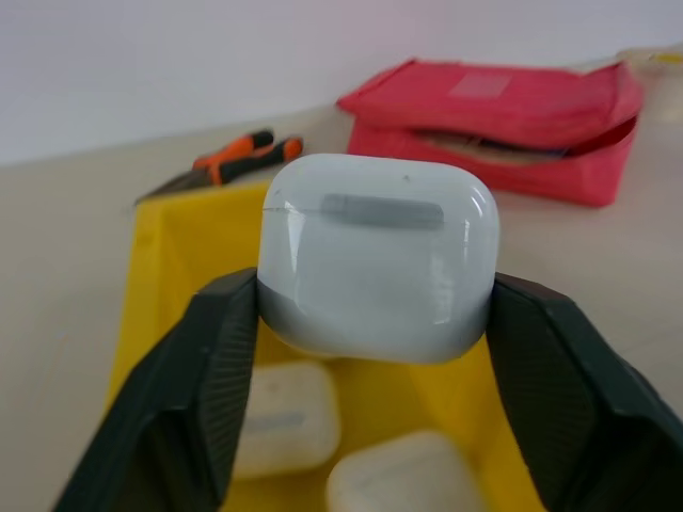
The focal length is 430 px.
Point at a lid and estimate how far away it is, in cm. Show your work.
Pixel: (515, 98)
Edge pixels: (338, 101), (640, 106)
Size in the image = sqrt((640 - 338)^2 + (106 - 101)^2) = 302 px
True size ≈ 22.6 cm
Distance = focal length * true size / size in the image = 430 * 22.6 / 302 = 32.2 cm
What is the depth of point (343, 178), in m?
0.088
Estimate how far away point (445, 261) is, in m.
0.086
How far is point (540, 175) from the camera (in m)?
0.297
